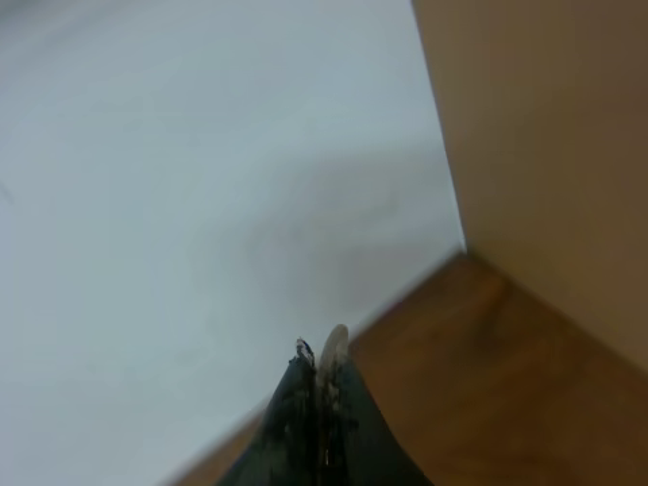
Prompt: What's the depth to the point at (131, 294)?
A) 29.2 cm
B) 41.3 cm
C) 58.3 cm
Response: A

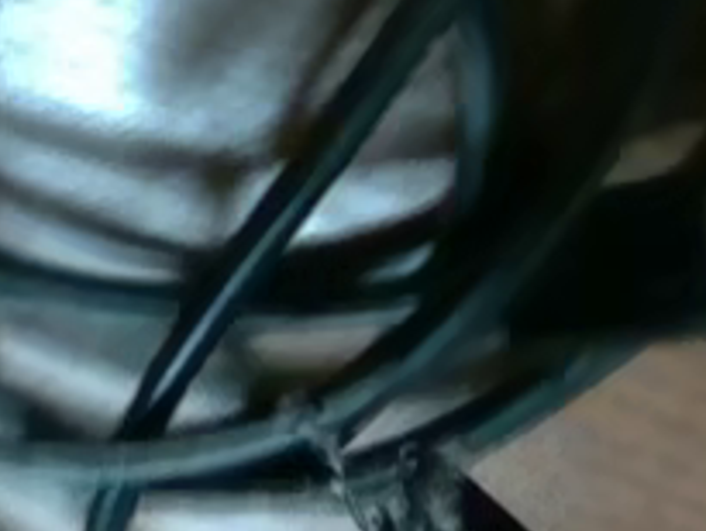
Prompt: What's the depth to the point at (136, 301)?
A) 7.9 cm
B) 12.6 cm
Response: B

